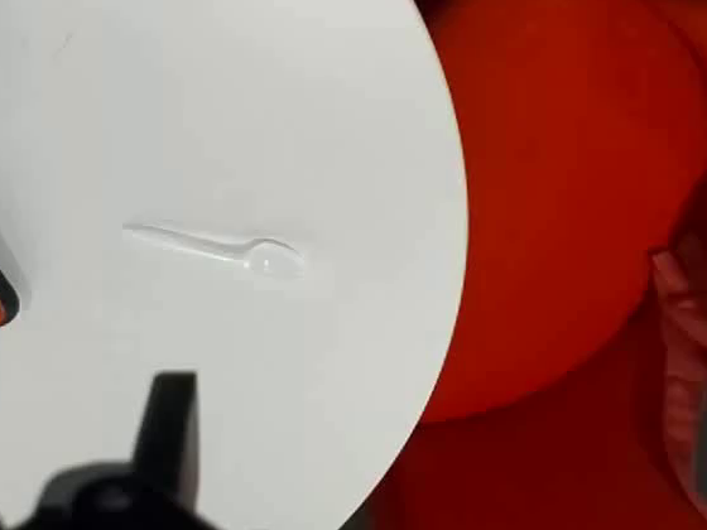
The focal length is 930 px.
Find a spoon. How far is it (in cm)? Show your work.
Position in the image: (267, 258)
Edge pixels: (135, 235), (304, 264)
Size in the image = √((304 - 135)² + (264 - 235)²) = 171 px
Actual size ≈ 13.5 cm
Depth = focal length · actual size / size in the image = 930 · 13.5 / 171 = 73.4 cm
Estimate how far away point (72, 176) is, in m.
0.635
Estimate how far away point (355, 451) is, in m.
0.864
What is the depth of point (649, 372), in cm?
127.8
